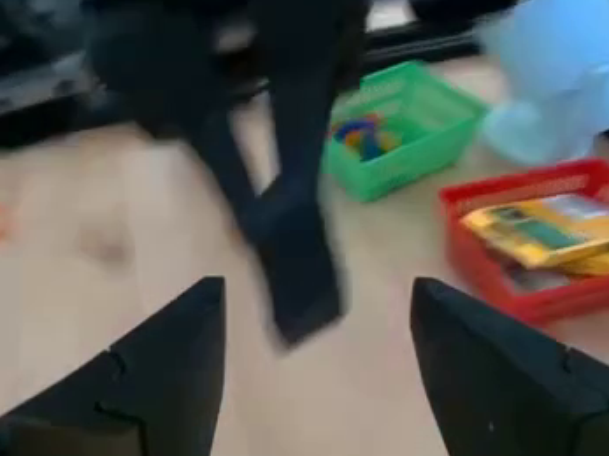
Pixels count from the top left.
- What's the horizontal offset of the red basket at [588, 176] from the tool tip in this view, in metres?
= 0.246 right
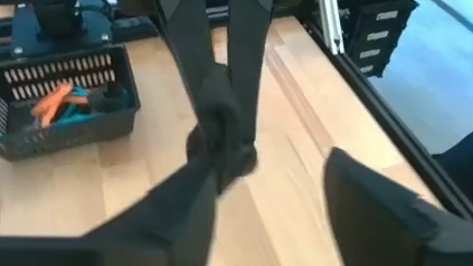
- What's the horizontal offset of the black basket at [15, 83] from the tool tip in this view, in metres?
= 0.266 left
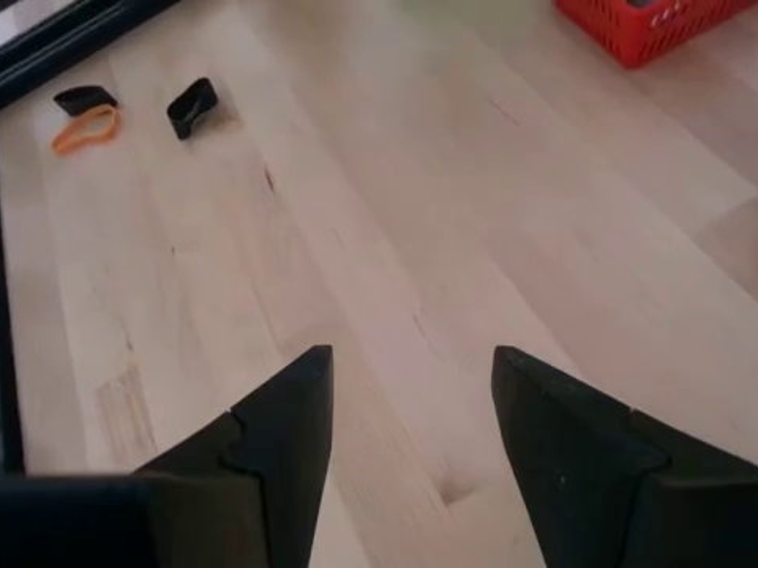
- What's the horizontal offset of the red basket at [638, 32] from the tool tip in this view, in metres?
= 0.149 right
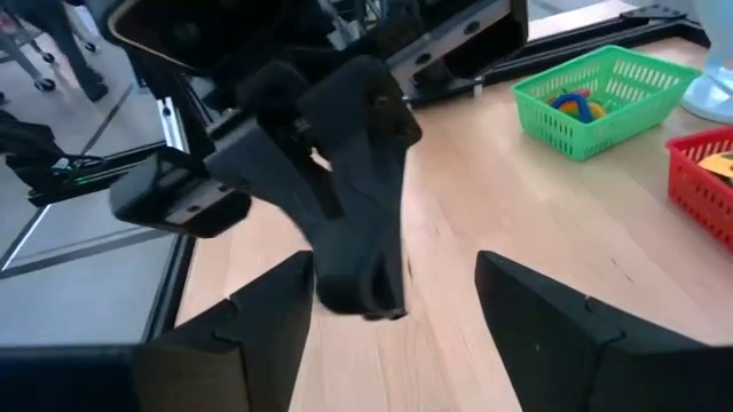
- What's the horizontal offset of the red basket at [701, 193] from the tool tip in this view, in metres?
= 0.259 right
